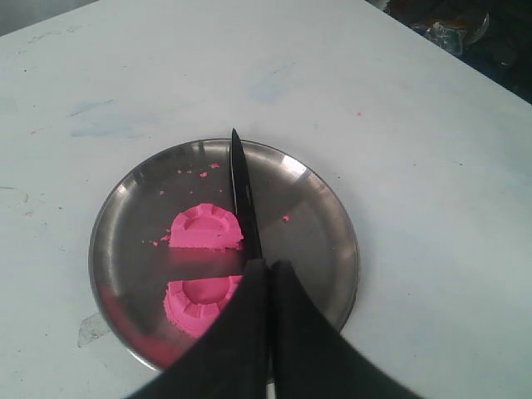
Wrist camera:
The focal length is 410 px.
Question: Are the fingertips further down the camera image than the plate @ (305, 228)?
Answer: Yes.

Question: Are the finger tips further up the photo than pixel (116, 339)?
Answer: Yes.

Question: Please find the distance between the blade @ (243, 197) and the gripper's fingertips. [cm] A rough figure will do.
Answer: Roughly 33 cm.

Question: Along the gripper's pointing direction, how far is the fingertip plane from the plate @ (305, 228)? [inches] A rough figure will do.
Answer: The plate @ (305, 228) is 12 in ahead.

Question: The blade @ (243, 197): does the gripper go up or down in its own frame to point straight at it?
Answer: Move the gripper down.

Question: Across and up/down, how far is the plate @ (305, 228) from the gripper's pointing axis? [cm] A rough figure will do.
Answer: Go 4 cm to the right and 13 cm down.

